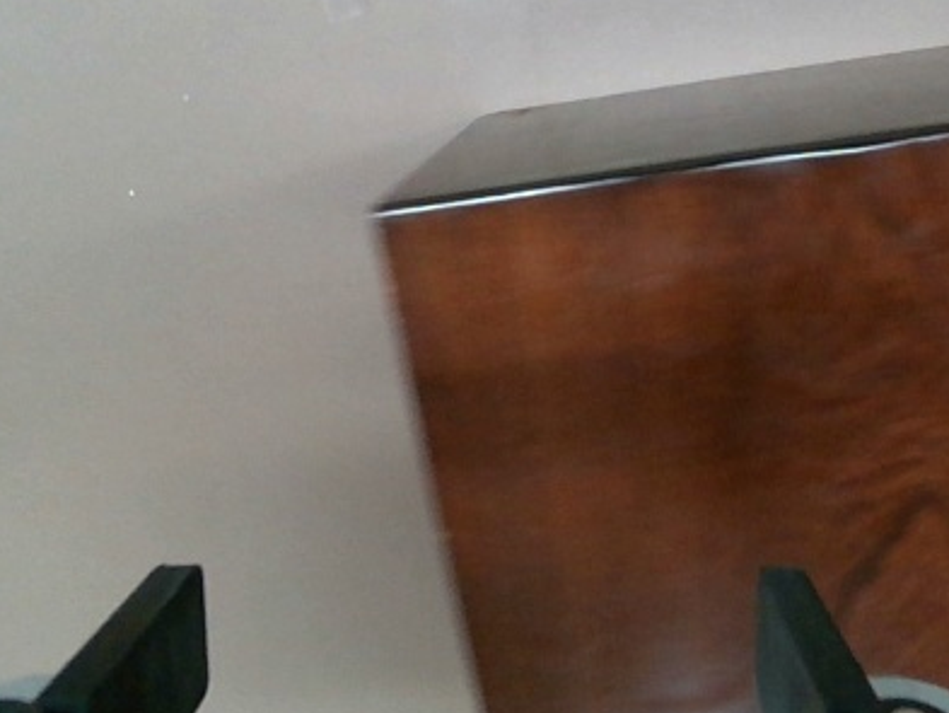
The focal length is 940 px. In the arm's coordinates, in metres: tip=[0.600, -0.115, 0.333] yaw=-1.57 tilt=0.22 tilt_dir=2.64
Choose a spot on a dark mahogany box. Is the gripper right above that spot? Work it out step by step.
Dark mahogany box: pixel (848, 443)
Going straight down, the gripper lands at: (552, 319)
Error right in the image ≈ 0.093 m
Error up in the image ≈ -0.039 m
Image right, in the arm's axes = (cos(yaw), sin(yaw)) = (cos(-1.57), sin(-1.57)) = (0.001, -1.000)
Image up, in the arm's axes = (-sin(yaw), cos(yaw)) = (1.000, 0.001)
Move = error right × image right + error up × image up = 0.093 × (0.001, -1.000) + (-0.039) × (1.000, 0.001) = (-0.039, -0.093) m
New position = tip + move = (0.600, -0.115) + (-0.039, -0.093) = (0.561, -0.208) m
Length of the move = √((-0.039)² + (-0.093)²) = 0.101 m
Lined up (within 0.02 m)? 0.101 ≥ 0.02, so no
